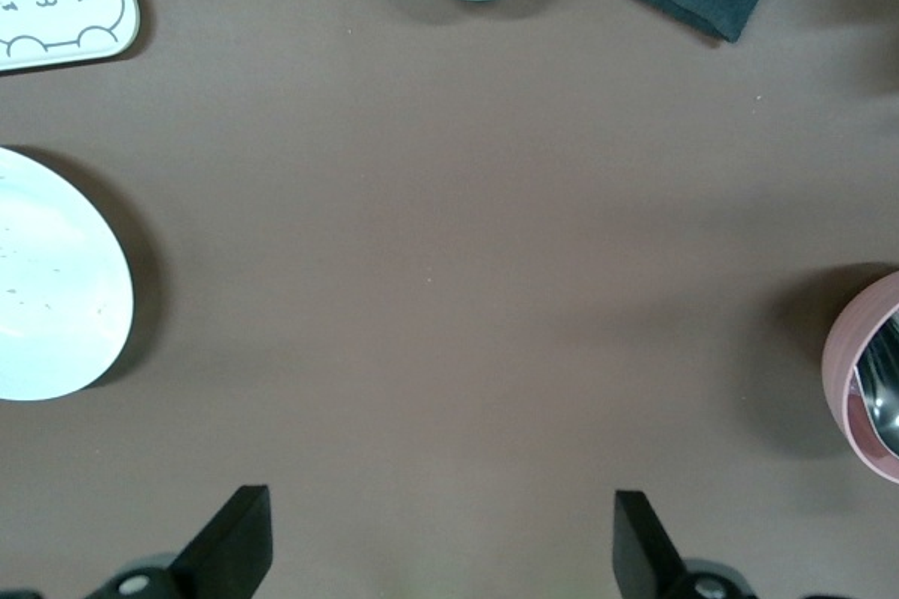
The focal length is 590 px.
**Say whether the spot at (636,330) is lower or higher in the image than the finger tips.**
In the image, the spot at (636,330) appears higher than the finger tips.

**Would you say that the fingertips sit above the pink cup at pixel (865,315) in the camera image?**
No.

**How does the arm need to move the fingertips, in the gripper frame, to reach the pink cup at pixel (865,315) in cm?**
Move the gripper 31.8cm right, 0.5cm up and 30.0cm forward.

